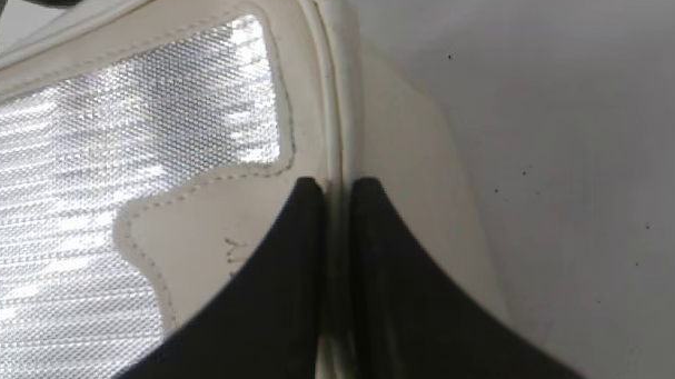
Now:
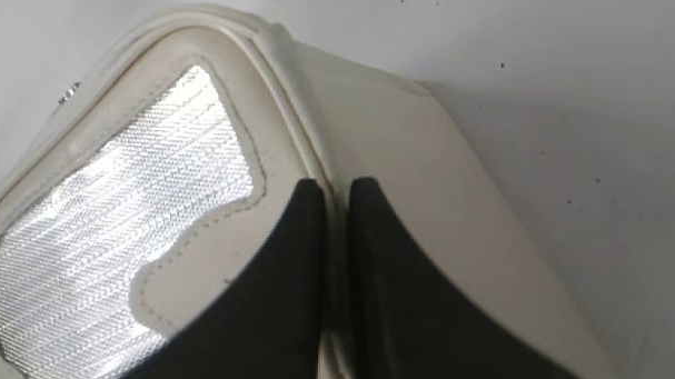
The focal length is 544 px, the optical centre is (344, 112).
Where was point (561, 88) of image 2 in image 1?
[550, 96]
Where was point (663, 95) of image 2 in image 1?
[648, 116]
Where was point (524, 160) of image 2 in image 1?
[503, 162]
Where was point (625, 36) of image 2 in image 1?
[620, 53]
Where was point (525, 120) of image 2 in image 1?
[510, 123]
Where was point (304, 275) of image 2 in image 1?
on the gripper
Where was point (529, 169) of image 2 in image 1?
[507, 171]
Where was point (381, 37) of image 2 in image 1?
[376, 19]
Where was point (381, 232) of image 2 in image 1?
on the gripper
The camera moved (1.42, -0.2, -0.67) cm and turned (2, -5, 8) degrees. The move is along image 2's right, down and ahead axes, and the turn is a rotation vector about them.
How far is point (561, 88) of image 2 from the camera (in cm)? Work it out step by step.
In image 1: (550, 96)
Lens distortion: small
Without the rotation = (550, 96) rotated by (-2, 5, -8) degrees = (603, 82)
Parallax in x = 603 - 561 = 42 px
Pixels from centre = 603 - 344 = 259 px
Depth = (focal length × move right - pixels from centre × move ahead) / parallax = (544 × 1.42 - 259 × (-0.67)) / 42 = (772.48 - (-173.53)) / 42 = 946.01 / 42 = 22.5 cm
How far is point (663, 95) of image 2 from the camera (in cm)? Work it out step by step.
In image 1: (648, 116)
Lens distortion: small
Without the rotation = (648, 116) rotated by (-2, 5, -8) degrees = (712, 88)
Parallax in x = 712 - 663 = 49 px
Pixels from centre = 712 - 344 = 368 px
Depth = (focal length × move right - pixels from centre × move ahead) / parallax = (544 × 1.42 - 368 × (-0.67)) / 49 = (772.48 - (-246.56)) / 49 = 1019.04 / 49 = 20.8 cm
